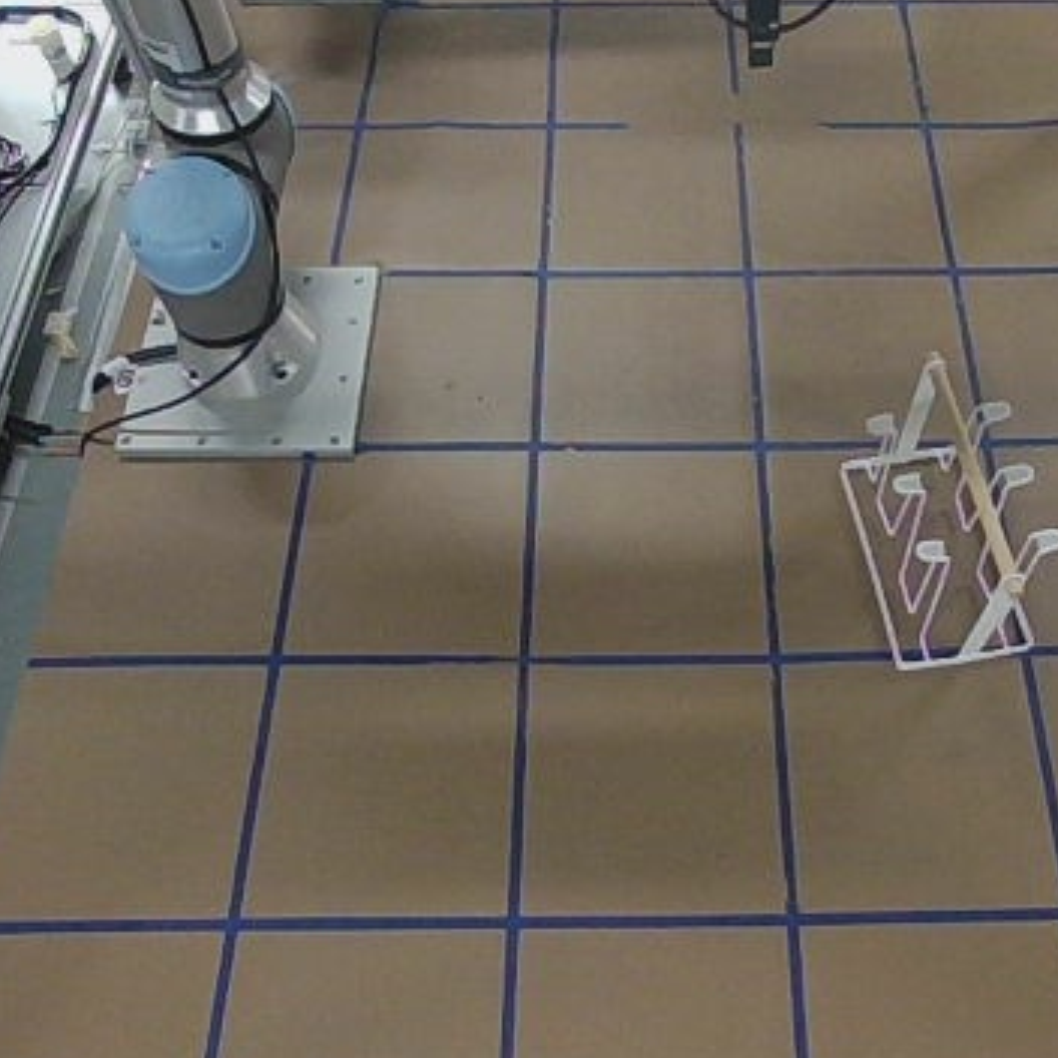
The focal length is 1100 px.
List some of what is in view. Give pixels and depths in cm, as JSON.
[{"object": "white wire cup rack", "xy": [930, 497], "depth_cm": 114.5}]
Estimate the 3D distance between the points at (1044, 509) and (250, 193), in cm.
84.9
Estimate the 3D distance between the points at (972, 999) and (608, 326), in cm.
77.1
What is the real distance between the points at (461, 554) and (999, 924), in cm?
60.3
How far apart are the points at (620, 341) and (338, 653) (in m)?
0.46
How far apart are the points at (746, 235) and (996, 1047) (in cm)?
88.5
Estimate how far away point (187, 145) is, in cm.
106.1
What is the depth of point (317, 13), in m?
1.53
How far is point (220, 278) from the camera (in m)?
1.04
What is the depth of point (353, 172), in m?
1.39
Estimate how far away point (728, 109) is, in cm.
143.8
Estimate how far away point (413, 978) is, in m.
0.92
